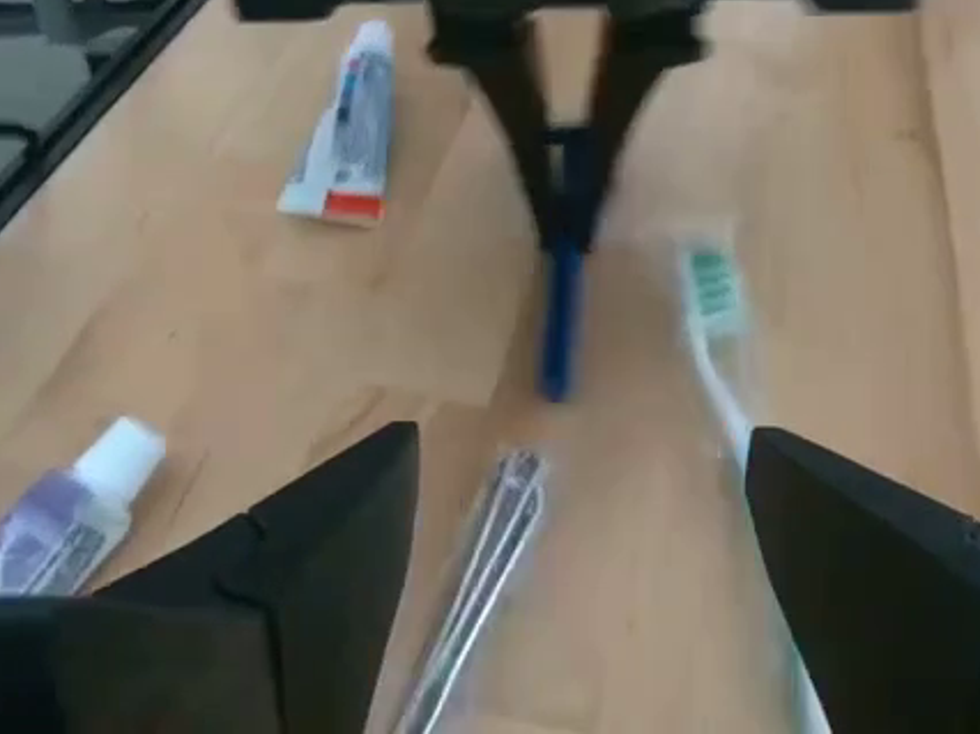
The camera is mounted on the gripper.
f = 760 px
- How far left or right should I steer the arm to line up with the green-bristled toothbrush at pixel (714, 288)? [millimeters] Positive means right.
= 49
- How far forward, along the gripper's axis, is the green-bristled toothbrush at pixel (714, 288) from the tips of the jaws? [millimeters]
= 134
